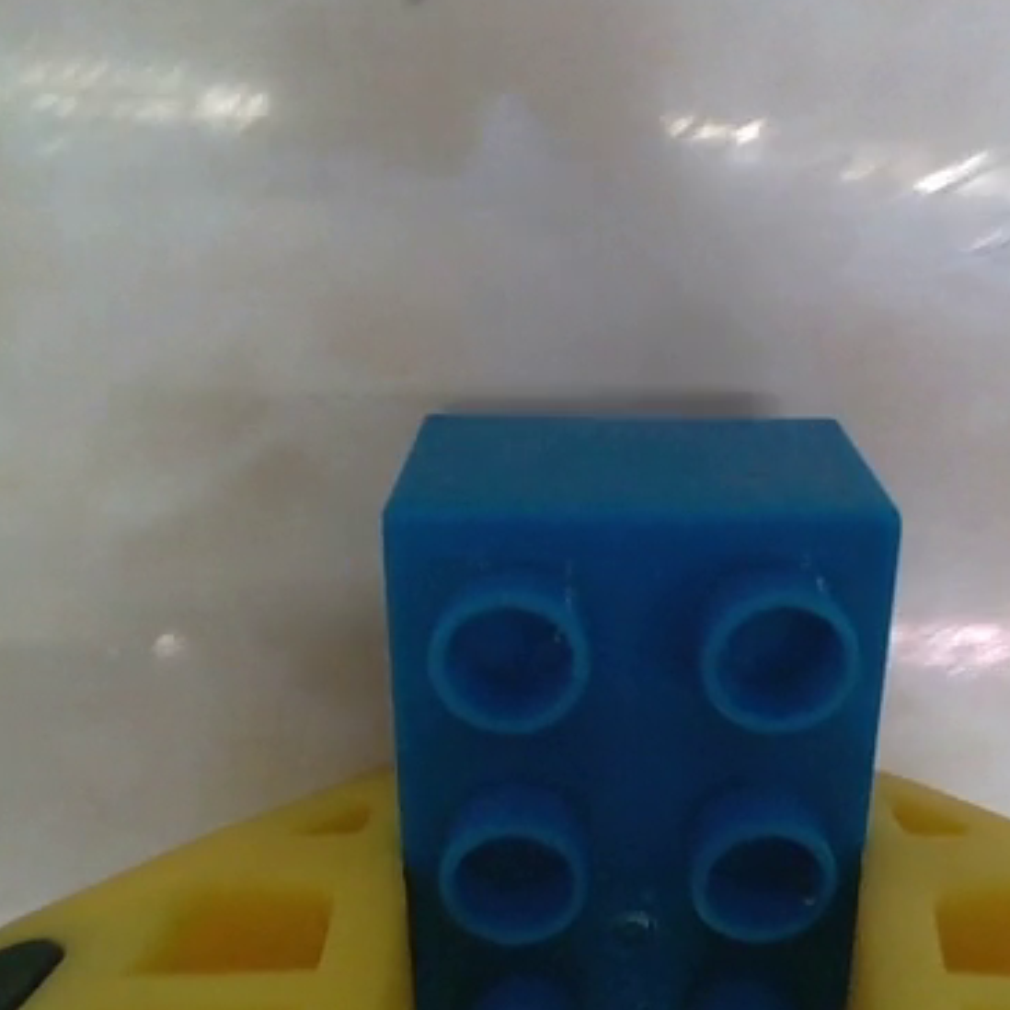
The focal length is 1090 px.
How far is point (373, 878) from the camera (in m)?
0.07
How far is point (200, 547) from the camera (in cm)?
8.7
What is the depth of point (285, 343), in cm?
8.3
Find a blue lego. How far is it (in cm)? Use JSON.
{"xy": [641, 605], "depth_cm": 6.8}
